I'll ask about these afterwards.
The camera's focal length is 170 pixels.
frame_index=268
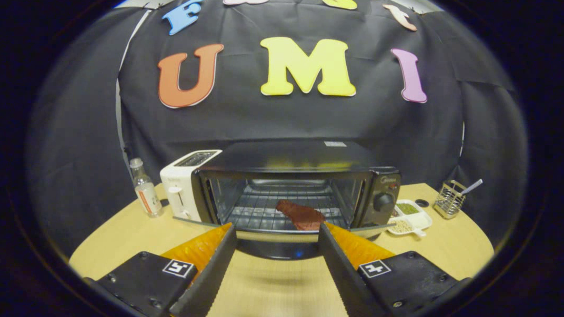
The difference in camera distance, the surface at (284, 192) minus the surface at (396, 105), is -3.4in.
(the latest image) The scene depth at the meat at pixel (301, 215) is 11.9in.
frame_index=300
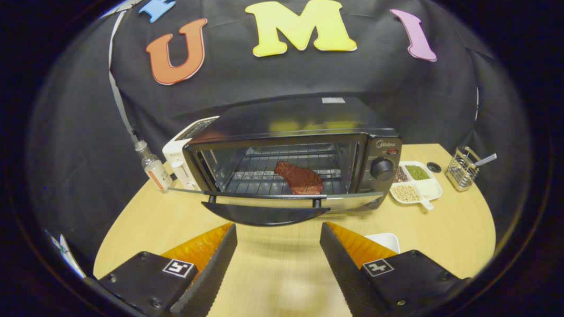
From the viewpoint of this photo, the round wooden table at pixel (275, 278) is 7.9in away.
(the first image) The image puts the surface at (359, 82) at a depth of 20.6in.
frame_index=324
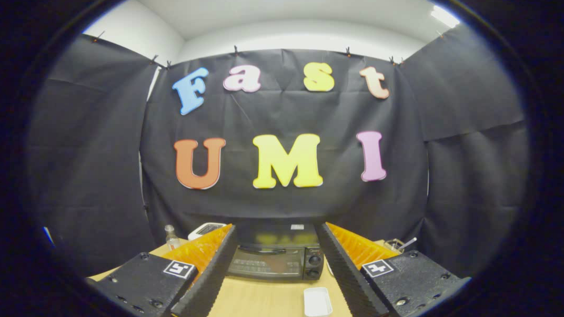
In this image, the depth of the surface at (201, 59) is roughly 36.1in.
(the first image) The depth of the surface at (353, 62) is 20.0in.
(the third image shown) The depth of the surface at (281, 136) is 34.0in.
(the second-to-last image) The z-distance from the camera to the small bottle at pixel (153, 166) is 14.6in.
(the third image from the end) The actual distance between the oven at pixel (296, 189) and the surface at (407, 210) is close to 12.9in.
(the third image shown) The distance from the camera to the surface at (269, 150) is 33.3in.
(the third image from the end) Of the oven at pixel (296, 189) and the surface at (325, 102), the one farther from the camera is the surface at (325, 102).
